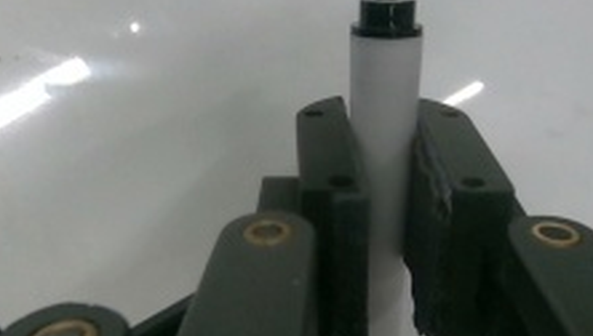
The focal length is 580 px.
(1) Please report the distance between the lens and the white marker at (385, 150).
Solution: roughly 9.7 cm
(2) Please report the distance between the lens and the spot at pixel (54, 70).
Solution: roughly 10.9 cm
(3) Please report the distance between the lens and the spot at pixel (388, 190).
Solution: roughly 9.8 cm
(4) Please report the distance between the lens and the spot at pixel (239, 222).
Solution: roughly 8.1 cm
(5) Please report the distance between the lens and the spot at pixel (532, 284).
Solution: roughly 6.8 cm
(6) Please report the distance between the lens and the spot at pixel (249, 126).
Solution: roughly 11.8 cm
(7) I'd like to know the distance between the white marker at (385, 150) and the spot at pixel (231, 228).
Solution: roughly 3.1 cm
